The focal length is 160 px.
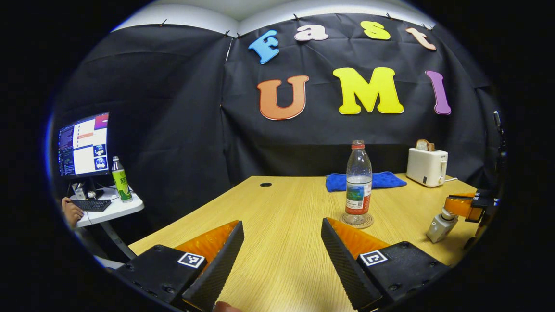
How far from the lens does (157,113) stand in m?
0.554

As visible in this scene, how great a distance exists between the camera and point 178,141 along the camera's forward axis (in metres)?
0.658

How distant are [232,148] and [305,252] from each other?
764 mm

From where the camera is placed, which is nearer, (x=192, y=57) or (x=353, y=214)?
(x=353, y=214)

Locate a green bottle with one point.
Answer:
[120, 180]

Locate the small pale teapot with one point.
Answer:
[439,227]

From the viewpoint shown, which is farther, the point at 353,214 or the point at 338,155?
the point at 338,155

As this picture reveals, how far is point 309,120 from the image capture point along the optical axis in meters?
0.707

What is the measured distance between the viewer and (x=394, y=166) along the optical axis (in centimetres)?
58.5

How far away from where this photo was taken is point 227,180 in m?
0.887

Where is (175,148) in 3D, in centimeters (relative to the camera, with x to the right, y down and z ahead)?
(-51.0, -4.7, 64.4)

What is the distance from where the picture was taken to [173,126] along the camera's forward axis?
0.632 metres

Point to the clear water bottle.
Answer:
(359, 185)

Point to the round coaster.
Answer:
(357, 220)

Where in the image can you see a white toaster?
[427,166]

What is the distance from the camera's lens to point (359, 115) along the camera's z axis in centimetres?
60.6

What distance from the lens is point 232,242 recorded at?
0.099 meters

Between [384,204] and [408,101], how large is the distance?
59.3 centimetres

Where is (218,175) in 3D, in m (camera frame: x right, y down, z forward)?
(-0.345, 0.128, 0.838)

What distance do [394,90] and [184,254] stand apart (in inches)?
34.90

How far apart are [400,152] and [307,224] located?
600mm

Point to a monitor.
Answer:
(83, 144)

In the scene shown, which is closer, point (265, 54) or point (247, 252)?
point (247, 252)
